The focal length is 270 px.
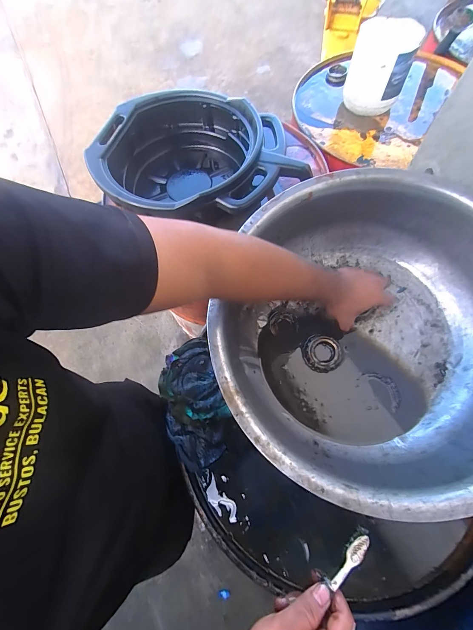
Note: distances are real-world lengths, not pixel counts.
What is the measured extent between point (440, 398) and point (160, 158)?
2.883 ft

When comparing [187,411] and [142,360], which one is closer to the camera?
[187,411]

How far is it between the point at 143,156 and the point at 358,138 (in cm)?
63.0

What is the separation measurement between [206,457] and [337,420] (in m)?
0.24

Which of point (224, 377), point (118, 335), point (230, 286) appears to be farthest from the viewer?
point (118, 335)

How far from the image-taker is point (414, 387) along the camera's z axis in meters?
0.50

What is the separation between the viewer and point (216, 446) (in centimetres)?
47.2

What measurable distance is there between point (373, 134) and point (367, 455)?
887 mm

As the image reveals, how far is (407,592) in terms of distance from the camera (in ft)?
1.31

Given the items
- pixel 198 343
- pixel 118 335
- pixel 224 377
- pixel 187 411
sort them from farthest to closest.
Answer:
pixel 118 335 > pixel 198 343 > pixel 187 411 > pixel 224 377

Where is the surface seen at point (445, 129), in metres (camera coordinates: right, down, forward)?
(0.352, -0.314, 0.456)

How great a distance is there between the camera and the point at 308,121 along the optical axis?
854 mm

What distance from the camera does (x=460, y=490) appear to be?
0.34 meters

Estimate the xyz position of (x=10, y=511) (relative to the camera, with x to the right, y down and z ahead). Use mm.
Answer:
(-143, 125, 171)

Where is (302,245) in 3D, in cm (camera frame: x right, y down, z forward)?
(13.9, -14.5, 56.8)

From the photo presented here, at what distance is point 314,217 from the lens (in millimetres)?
525

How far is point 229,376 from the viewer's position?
39.3 centimetres

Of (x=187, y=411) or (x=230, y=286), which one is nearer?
(x=230, y=286)

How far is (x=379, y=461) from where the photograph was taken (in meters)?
0.43

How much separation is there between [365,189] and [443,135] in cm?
14.7

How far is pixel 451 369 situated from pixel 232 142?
2.438 feet

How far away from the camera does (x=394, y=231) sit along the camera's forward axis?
21.45 inches

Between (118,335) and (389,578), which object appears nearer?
(389,578)
